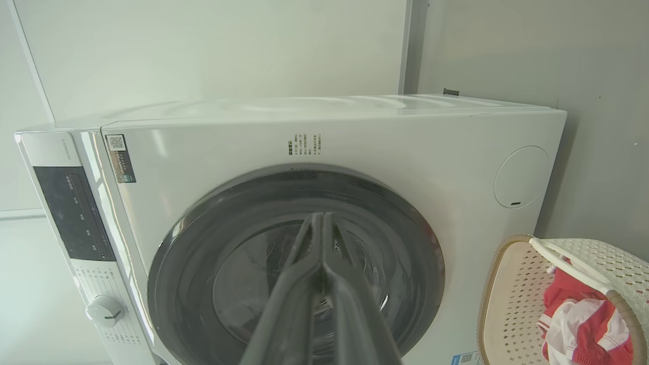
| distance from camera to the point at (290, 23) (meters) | 0.91 |
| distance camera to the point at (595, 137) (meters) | 0.41 |
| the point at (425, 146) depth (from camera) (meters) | 0.42 |
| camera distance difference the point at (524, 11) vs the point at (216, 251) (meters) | 0.12 |
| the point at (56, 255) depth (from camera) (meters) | 1.21 |
